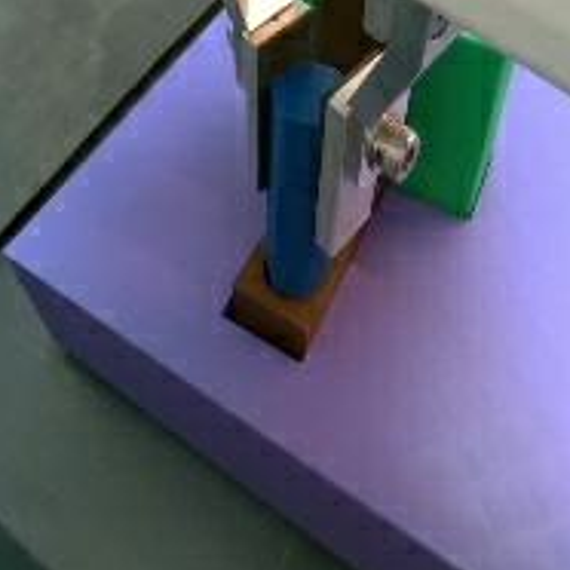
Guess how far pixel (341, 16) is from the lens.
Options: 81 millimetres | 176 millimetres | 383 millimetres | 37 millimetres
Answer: 176 millimetres
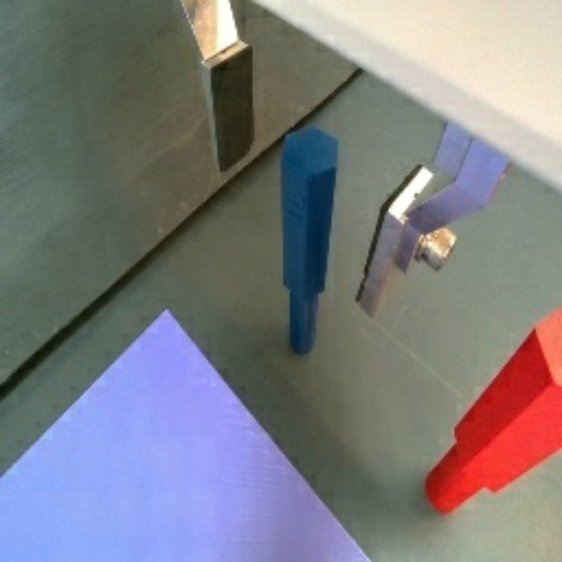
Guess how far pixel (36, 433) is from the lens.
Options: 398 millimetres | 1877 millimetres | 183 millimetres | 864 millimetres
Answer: 183 millimetres
